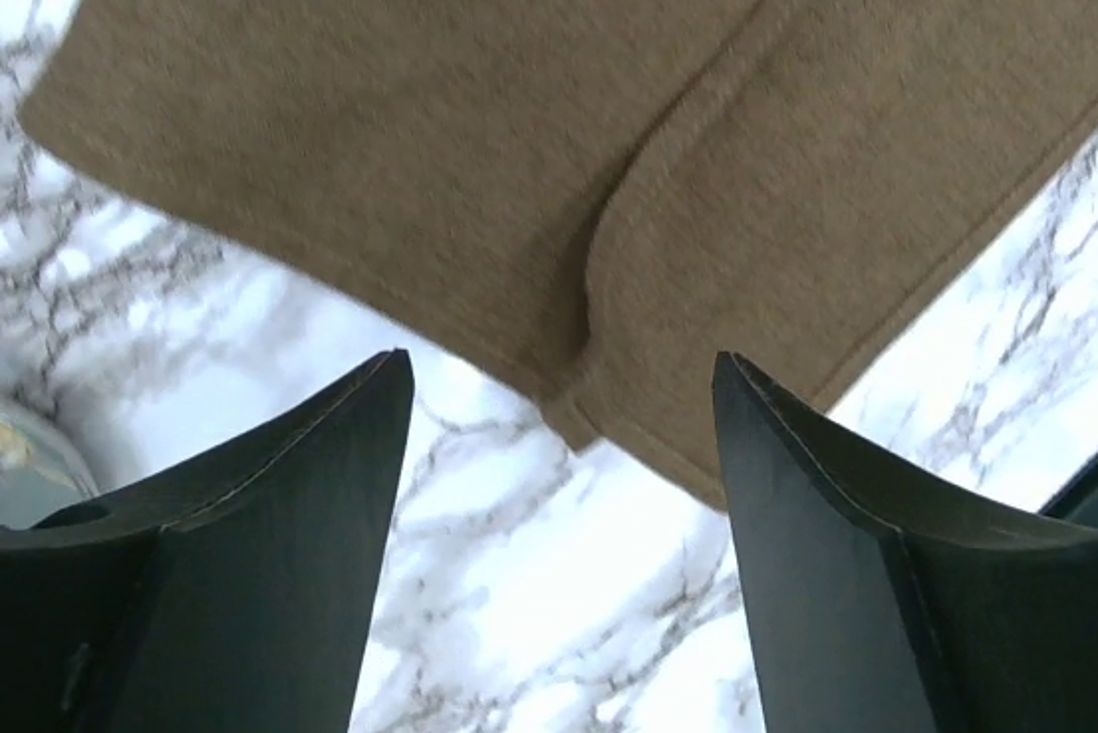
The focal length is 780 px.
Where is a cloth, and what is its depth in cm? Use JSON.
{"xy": [620, 82], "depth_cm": 20.8}
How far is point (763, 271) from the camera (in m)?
0.237
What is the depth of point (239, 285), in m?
0.209
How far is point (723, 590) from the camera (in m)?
0.283
